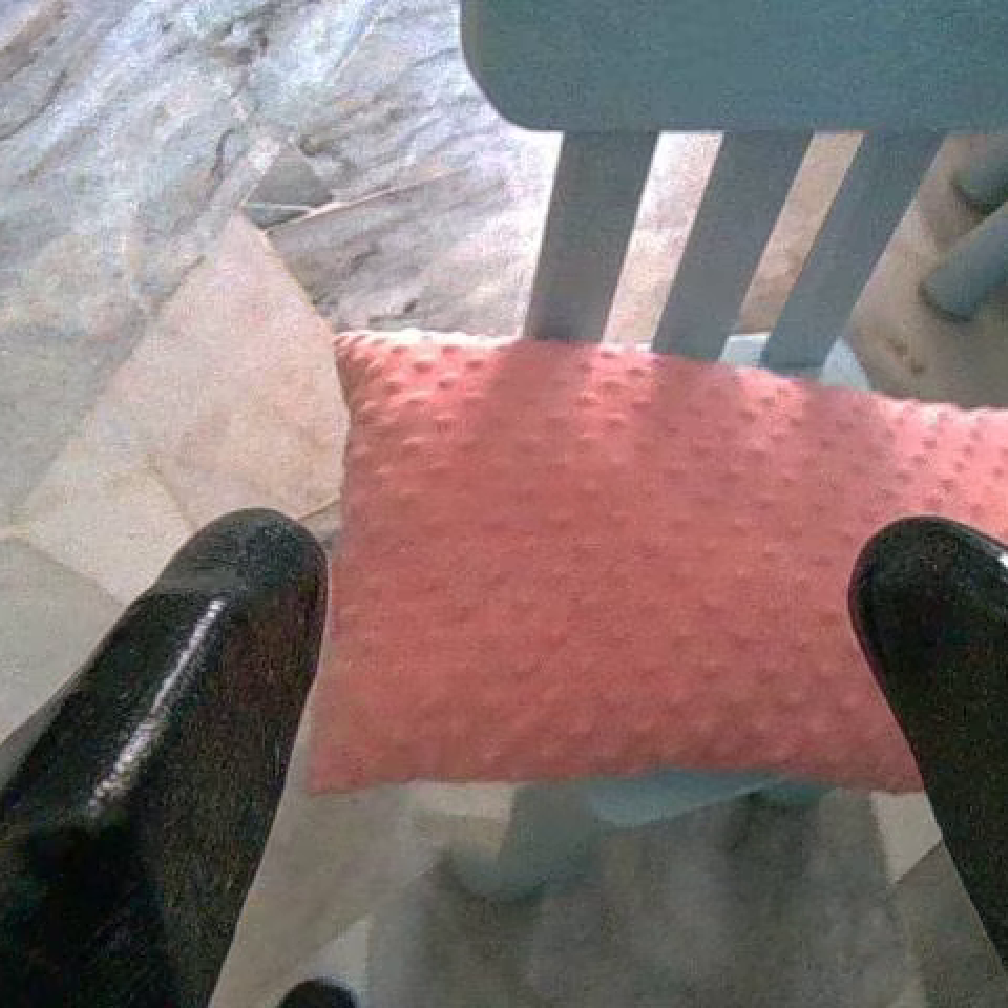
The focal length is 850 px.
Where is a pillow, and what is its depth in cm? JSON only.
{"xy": [702, 570], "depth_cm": 39.1}
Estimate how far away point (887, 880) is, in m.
0.753
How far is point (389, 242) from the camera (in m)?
0.920
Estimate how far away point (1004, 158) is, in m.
1.141
